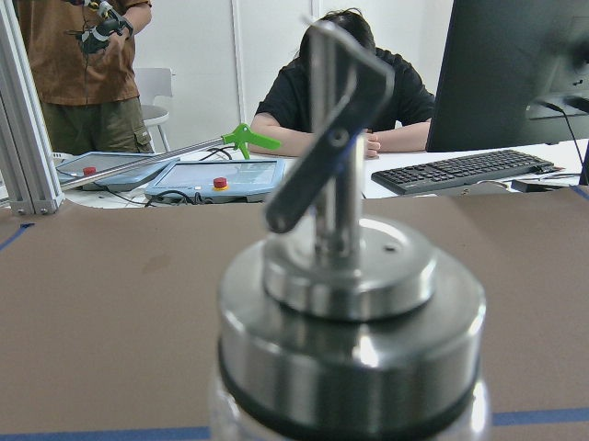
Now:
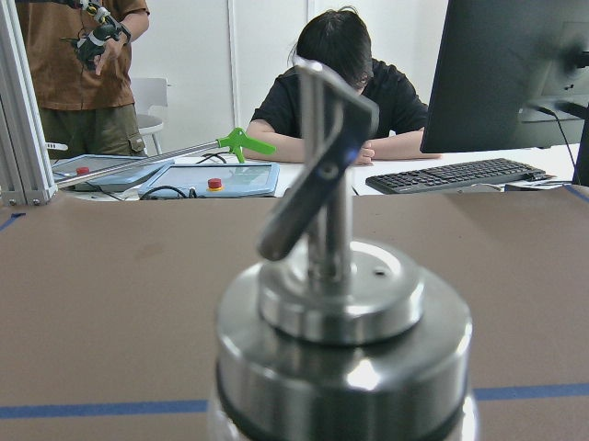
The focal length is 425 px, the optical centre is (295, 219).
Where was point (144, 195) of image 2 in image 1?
[150, 196]
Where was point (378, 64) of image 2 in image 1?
[384, 54]
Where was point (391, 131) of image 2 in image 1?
[397, 122]
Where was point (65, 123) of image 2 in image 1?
[71, 118]
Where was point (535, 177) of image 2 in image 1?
[543, 170]
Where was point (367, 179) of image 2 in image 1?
[373, 174]
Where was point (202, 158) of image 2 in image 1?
[208, 153]
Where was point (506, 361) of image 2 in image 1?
[506, 384]
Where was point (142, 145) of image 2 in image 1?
[147, 138]
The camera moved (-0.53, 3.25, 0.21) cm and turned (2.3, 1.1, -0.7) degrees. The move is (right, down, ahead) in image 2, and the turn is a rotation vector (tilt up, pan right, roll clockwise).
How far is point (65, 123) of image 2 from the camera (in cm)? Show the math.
Match in image 1: (71, 118)
Lens distortion: small
Without the rotation = (71, 118) rotated by (-2.3, -1.1, 0.7) degrees = (64, 132)
Shift in y = 132 - 123 = 9 px, too small to triangulate
Estimated depth: about 154.8 cm
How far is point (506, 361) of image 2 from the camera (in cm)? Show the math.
Match in image 1: (506, 384)
Lens distortion: small
Without the rotation = (506, 384) rotated by (-2.3, -1.1, 0.7) degrees = (497, 405)
Shift in y = 405 - 361 = 44 px
Pixels from centre = 405 - 219 = 186 px
Depth = (focal length * move down - pixels from centre * move ahead) / shift = (425 * 3.25 - 186 * 0.21) / 44 = (1381.25 - 39.06) / 44 = 1342.19 / 44 = 30.5 cm
